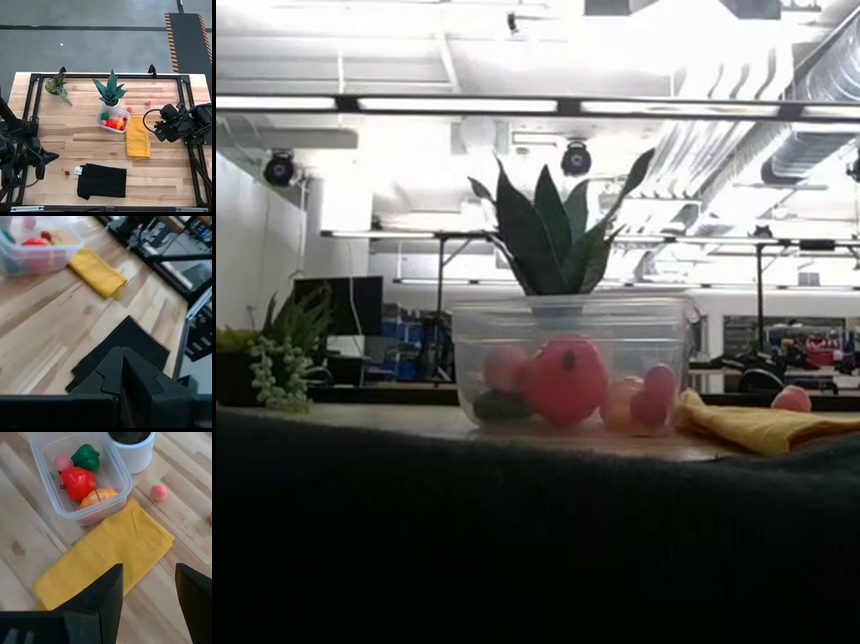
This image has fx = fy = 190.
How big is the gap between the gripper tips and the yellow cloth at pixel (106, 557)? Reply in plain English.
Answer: roughly 9.0 inches
